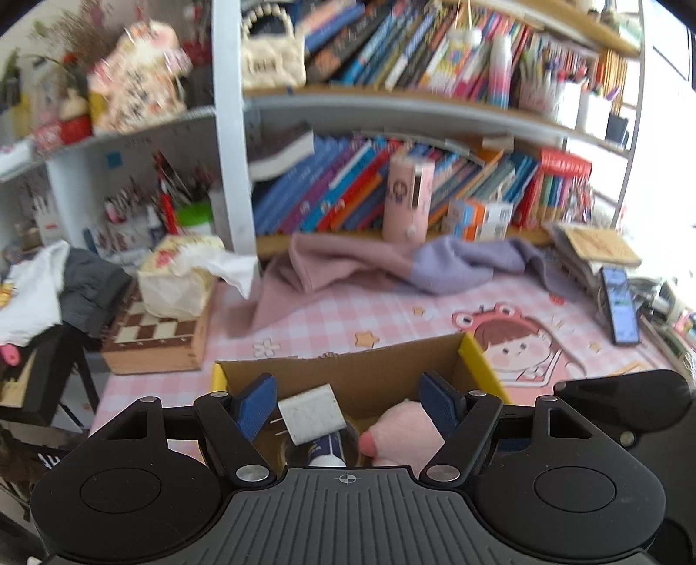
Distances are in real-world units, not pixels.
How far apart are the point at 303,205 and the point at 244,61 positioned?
0.30 metres

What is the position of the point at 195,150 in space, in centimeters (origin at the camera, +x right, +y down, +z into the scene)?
(-36.7, -35.6, 65.1)

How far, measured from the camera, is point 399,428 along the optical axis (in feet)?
0.85

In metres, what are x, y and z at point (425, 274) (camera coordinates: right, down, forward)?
(0.122, -0.041, 0.515)

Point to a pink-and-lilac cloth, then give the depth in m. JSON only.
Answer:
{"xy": [391, 265], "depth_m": 0.515}

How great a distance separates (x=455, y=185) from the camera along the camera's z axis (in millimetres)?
635

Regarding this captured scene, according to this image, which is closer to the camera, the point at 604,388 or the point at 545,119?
the point at 604,388

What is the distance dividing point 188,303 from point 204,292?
1.09 inches

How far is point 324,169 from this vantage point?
57.6 centimetres

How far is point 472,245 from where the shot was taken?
572 millimetres

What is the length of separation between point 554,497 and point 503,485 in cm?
1.1

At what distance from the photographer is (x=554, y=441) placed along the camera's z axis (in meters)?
0.06

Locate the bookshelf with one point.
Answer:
[391, 104]

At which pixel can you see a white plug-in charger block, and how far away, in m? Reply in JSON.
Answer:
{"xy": [311, 413], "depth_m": 0.273}

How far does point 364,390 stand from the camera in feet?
1.03

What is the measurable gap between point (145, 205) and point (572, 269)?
3.280ft

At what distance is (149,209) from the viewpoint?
60.2cm

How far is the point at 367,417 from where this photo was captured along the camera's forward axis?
0.35 meters

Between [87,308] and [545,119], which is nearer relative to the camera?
[87,308]

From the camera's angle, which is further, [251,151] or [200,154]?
[200,154]

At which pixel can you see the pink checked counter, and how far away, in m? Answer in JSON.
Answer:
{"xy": [322, 317], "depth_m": 0.499}
